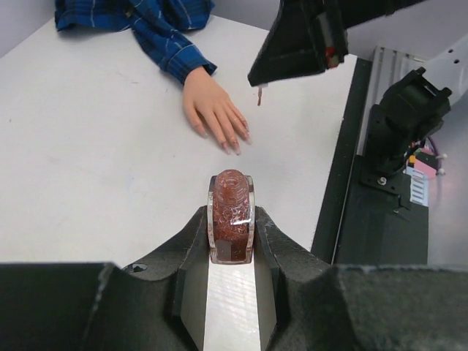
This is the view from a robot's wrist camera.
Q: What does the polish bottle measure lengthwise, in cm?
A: Approx. 4.5 cm
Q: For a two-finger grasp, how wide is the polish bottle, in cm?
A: Approx. 2.0 cm
